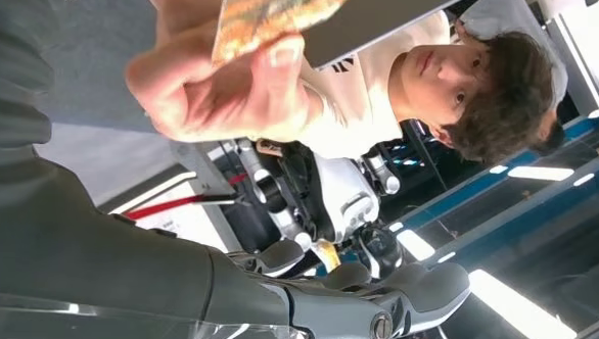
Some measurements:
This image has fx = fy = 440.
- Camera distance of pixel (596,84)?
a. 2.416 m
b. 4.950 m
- b
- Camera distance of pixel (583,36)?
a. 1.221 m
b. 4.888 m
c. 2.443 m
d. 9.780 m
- b
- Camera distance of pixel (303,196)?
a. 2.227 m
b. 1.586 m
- a
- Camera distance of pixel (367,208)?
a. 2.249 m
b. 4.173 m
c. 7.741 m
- a
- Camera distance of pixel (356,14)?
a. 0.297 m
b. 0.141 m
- a
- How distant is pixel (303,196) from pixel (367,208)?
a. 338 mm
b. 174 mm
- a
